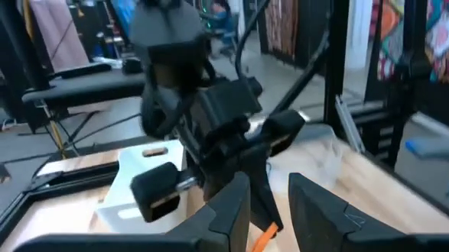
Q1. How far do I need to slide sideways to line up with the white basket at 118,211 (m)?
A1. left by 0.209 m

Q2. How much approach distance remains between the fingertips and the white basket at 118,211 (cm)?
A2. 22.1 cm

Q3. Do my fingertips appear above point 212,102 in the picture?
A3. no

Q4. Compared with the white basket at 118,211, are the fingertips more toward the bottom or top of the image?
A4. top

